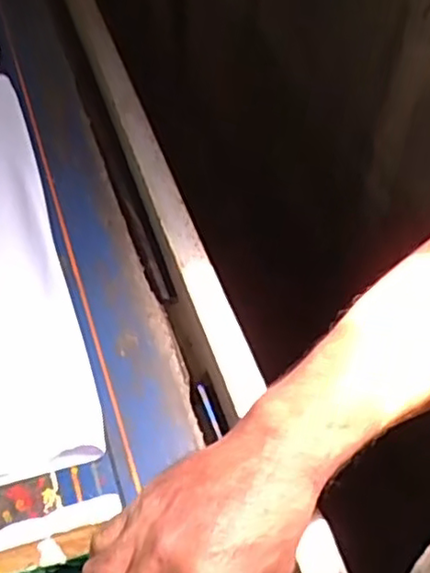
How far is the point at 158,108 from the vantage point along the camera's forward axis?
1.865m

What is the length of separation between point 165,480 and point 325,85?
3.908ft

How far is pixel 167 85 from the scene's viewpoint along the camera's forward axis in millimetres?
1811

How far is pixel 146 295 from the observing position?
0.653 m

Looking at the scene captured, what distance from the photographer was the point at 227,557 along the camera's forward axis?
345mm

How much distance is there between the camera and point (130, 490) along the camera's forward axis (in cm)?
51.4

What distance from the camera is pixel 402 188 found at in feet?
4.183

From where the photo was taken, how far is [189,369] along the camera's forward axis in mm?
594

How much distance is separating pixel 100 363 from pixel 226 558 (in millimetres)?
278

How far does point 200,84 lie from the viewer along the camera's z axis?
5.773 ft

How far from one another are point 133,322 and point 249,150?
4.205 feet

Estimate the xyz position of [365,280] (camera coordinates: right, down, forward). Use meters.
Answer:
(0.349, -0.005, 1.630)

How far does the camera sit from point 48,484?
1.689 feet

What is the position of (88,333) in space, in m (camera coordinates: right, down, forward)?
(-0.116, 0.045, 0.607)

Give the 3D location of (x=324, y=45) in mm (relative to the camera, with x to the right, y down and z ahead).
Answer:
(198, -435, 1332)
